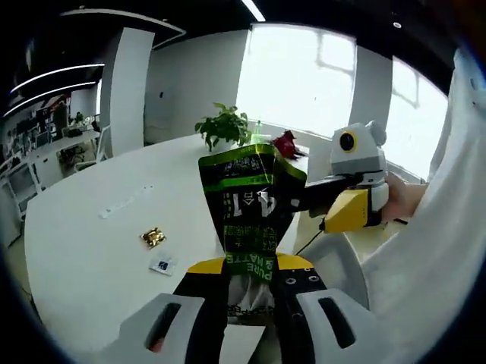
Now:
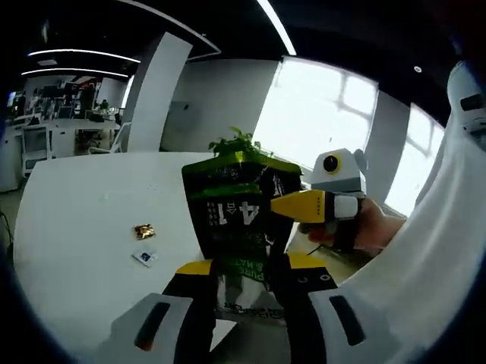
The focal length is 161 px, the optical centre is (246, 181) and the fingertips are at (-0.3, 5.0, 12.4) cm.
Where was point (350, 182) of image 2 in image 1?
[370, 161]
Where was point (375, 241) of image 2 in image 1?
[400, 213]
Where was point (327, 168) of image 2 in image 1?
[344, 147]
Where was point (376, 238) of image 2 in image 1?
[401, 210]
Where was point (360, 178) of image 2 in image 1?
[379, 155]
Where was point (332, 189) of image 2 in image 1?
[353, 169]
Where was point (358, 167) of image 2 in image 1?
[375, 142]
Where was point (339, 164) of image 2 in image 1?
[355, 142]
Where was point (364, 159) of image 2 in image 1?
[380, 133]
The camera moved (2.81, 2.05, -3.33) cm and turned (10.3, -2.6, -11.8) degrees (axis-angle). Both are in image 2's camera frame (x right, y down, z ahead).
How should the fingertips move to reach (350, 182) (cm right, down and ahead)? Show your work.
Same point in image 1: (370, 161)
Lens distortion: too large to triangulate
Depth by eye ≈ 17.5 cm
Right of the camera ≈ 13.4 cm
Down from the camera ≈ 0.1 cm
Offset = (right, down, depth) - fingertips = (13.4, 0.1, 17.5) - (-0.3, 5.0, 12.4) = (13.7, -4.9, 5.1) cm
If I closed now, would that point be between the fingertips? no
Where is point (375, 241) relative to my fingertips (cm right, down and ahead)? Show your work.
Same point in image 1: (400, 213)
Lens distortion: too large to triangulate
Depth by eye ≈ 16.9 cm
Right of the camera ≈ 19.3 cm
Down from the camera ≈ 8.9 cm
Offset = (right, down, depth) - fingertips = (19.3, 8.9, 16.9) - (-0.3, 5.0, 12.4) = (19.6, 3.9, 4.5) cm
If I closed now, would that point be between the fingertips? no
